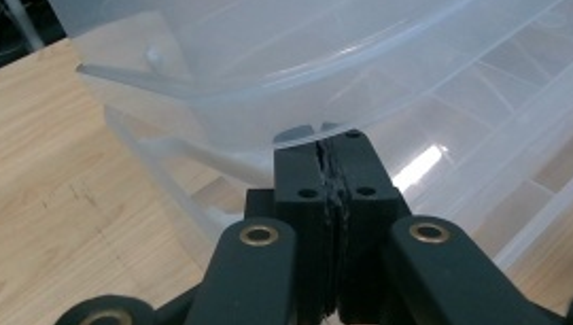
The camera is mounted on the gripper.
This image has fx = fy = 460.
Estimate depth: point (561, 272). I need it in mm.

250 mm

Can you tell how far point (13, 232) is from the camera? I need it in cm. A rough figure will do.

30 cm

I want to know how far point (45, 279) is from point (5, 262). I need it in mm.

34 mm

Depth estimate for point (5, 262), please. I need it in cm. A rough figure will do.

28 cm

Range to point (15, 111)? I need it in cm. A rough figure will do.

39 cm

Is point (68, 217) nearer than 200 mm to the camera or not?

no

